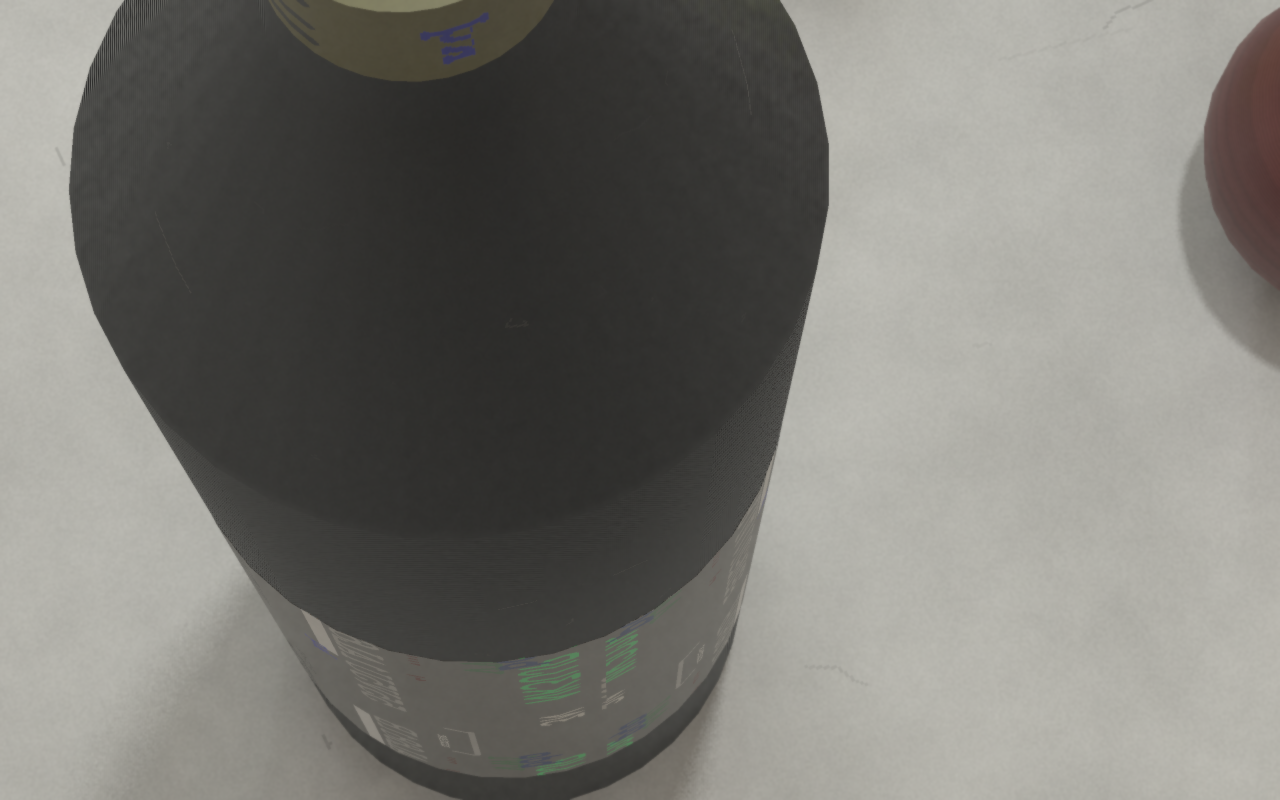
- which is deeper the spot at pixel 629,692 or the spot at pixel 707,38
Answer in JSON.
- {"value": "spot at pixel 629,692"}
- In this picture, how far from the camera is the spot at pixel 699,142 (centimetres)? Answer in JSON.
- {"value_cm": 29.2}
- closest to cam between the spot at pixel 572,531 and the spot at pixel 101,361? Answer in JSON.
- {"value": "spot at pixel 572,531"}
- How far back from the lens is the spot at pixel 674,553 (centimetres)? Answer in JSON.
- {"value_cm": 36.0}
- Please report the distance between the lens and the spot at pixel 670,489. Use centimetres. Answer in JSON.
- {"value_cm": 32.2}
